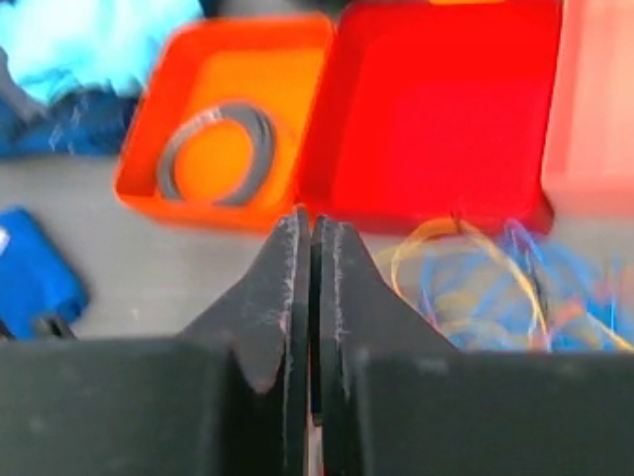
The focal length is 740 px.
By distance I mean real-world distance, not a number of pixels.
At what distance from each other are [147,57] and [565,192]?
16.22 inches

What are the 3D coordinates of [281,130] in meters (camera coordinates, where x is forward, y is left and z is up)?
(0.661, 0.032, 0.097)

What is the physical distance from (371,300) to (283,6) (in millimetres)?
664

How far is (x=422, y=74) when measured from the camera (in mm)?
614

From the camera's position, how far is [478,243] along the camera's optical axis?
53.0 cm

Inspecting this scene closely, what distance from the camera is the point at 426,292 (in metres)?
0.548

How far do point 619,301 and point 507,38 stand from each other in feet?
0.756

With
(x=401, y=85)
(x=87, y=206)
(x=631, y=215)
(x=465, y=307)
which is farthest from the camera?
(x=87, y=206)

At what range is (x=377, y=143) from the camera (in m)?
0.611

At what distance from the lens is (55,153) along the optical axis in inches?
31.12

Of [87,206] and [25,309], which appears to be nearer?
[25,309]

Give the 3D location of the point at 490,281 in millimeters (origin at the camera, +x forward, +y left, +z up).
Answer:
(530, -124, -30)

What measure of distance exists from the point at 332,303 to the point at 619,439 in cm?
6.9

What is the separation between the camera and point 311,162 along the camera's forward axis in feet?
1.903

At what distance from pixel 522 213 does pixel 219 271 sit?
0.275 metres

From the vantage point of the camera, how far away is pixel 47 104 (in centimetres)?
74.5

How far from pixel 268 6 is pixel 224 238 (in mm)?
248

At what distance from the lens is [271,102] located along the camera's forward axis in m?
0.677

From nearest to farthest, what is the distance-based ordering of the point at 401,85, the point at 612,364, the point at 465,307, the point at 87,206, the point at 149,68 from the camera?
the point at 612,364 → the point at 465,307 → the point at 401,85 → the point at 149,68 → the point at 87,206

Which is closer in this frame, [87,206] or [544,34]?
[544,34]

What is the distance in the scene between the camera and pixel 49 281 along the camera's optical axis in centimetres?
69.6

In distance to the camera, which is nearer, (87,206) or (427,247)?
(427,247)

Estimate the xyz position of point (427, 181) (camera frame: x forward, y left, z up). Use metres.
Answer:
(0.578, -0.087, 0.045)
